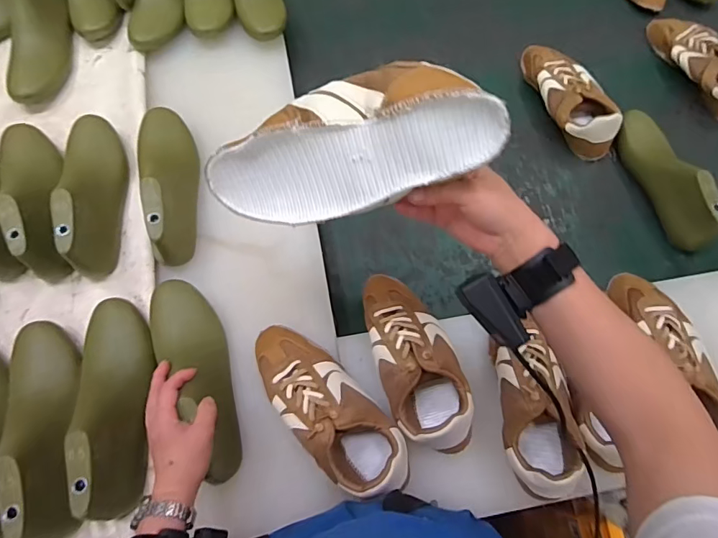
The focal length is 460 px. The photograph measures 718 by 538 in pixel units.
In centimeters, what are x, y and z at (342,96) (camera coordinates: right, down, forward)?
(-1.3, -13.6, 36.4)

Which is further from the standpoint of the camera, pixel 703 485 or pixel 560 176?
pixel 560 176

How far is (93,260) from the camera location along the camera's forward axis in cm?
62.1

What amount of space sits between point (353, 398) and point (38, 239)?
17.96 inches

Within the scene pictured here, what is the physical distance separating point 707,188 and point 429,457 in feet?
1.806

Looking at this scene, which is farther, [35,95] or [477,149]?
[35,95]

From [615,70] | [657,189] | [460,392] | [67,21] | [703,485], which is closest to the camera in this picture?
[703,485]

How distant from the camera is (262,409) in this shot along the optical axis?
1.939ft

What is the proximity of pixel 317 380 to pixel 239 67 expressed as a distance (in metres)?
0.556

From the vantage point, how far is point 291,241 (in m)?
0.678

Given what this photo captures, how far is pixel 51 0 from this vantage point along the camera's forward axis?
78.1cm

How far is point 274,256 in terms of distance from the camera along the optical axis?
2.190 ft

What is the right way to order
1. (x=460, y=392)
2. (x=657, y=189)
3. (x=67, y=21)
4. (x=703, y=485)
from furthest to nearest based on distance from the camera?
1. (x=67, y=21)
2. (x=657, y=189)
3. (x=460, y=392)
4. (x=703, y=485)

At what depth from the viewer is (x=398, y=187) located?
0.370m

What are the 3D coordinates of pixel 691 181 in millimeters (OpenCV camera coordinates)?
(485, -128, 677)

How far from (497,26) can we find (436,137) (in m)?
0.664

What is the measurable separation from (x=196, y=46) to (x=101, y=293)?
445 mm

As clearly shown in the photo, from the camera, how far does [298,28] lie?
0.871 meters

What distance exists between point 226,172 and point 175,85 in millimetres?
457

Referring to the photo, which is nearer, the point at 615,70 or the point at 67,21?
the point at 67,21

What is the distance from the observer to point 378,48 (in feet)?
2.827

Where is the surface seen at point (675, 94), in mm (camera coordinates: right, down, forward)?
(568, -314, 832)

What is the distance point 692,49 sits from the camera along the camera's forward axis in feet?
2.695
